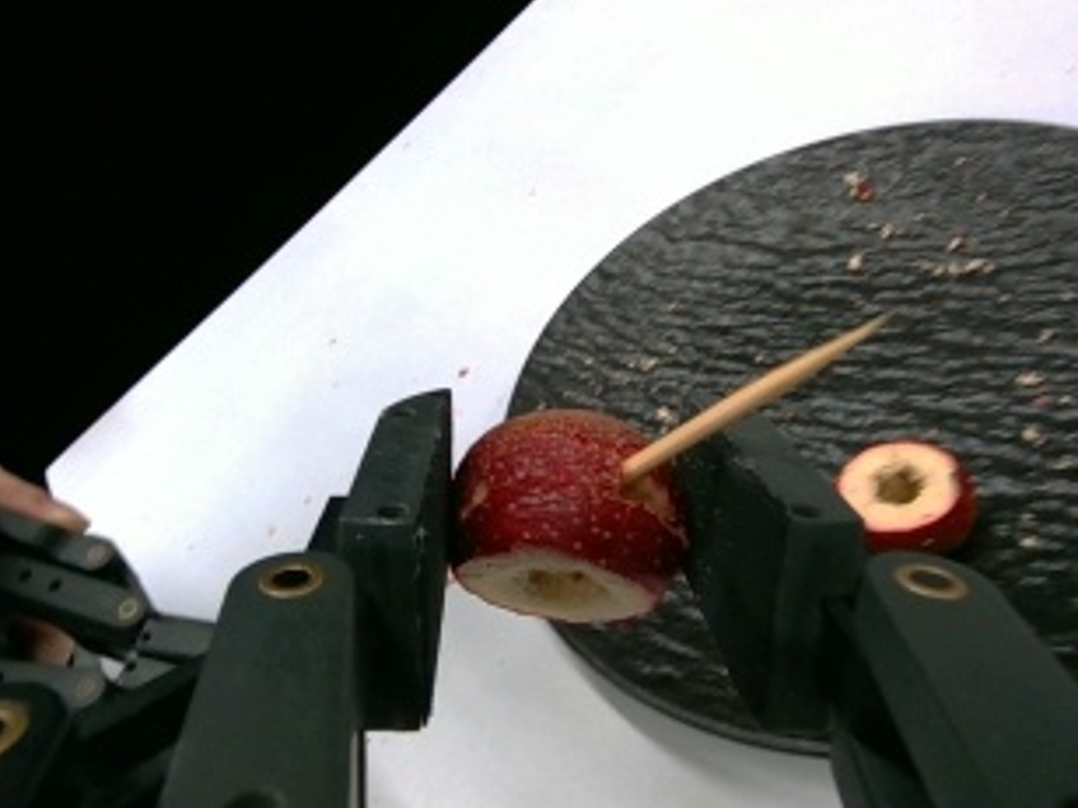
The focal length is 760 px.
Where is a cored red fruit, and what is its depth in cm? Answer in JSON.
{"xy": [572, 512], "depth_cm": 8.8}
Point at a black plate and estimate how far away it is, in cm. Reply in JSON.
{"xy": [988, 285], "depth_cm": 21.6}
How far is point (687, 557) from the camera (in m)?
0.096
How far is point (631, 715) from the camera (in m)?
0.207
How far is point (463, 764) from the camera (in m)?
0.223
